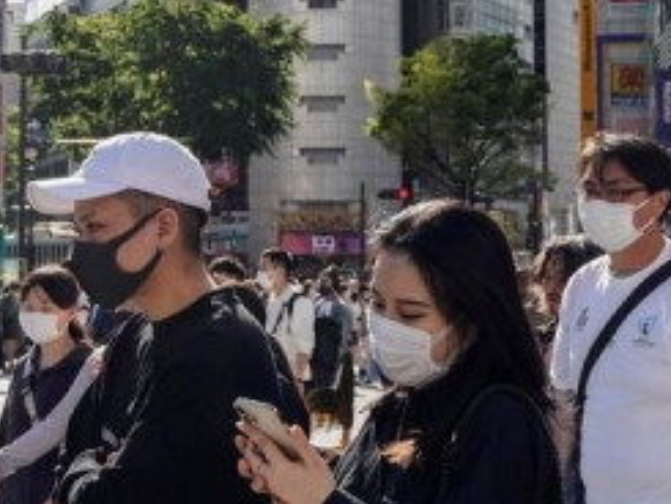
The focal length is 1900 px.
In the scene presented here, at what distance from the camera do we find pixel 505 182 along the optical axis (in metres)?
72.0

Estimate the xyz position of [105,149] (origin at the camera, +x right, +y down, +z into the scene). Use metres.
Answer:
(-0.48, -0.21, 3.96)

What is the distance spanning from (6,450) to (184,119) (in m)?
56.3

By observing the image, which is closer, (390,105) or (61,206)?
(61,206)

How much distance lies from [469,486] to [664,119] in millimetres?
73759

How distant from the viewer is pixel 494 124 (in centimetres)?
6972

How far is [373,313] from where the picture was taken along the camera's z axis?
135 inches

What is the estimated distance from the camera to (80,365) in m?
7.28

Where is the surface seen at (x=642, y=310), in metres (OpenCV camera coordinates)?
(0.80, 0.15, 4.96)

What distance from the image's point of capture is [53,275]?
25.2 feet

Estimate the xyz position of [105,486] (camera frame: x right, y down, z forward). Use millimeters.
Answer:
(-410, 418, 3404)

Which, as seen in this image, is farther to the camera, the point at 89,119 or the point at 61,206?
the point at 89,119

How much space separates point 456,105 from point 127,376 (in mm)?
65023

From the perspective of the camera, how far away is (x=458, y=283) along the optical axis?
335cm

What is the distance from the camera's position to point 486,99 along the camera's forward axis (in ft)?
225

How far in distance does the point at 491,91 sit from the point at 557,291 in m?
59.6

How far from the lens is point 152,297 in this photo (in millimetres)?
3722

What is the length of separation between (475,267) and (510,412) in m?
0.30

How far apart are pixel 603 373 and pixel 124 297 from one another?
65.4 inches

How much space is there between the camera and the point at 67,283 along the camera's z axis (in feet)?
24.8
